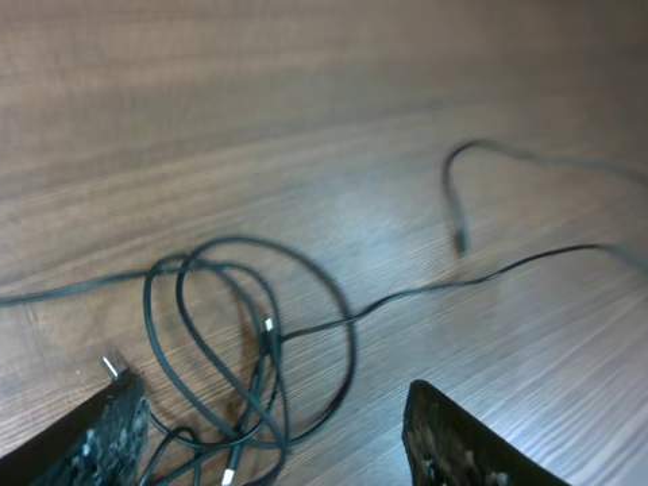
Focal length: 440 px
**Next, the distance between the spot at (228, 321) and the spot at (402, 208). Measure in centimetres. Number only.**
17.9

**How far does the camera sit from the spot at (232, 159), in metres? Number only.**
0.299

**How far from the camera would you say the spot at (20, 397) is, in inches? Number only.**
8.4

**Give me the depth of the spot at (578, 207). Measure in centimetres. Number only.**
51.9

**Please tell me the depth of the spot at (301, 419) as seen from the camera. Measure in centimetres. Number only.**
29.7

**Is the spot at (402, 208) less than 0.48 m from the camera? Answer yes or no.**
Yes

